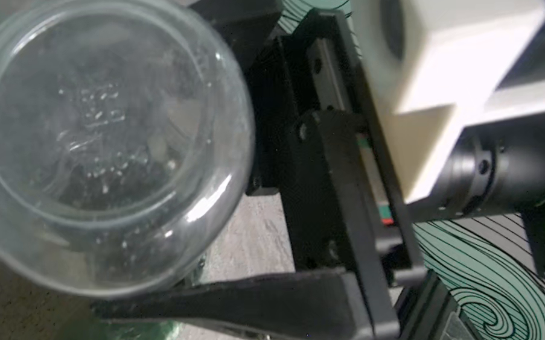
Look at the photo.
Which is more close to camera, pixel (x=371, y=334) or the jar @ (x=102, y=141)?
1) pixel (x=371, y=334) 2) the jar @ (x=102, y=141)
2) the jar @ (x=102, y=141)
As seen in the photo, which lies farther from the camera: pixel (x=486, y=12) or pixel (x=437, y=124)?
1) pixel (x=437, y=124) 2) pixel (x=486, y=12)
1) pixel (x=437, y=124)
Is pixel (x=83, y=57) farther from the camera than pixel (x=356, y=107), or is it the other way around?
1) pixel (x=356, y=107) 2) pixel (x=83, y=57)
1) pixel (x=356, y=107)
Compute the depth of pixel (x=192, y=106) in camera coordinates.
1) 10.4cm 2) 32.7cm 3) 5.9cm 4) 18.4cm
1) 10.4cm
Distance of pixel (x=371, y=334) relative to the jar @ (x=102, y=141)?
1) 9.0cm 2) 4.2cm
1) 9.0cm
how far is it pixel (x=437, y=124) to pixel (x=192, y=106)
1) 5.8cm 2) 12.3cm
1) 5.8cm
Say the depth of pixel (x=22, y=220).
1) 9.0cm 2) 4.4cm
1) 9.0cm
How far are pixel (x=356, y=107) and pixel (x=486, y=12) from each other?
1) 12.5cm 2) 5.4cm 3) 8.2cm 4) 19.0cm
3) 8.2cm
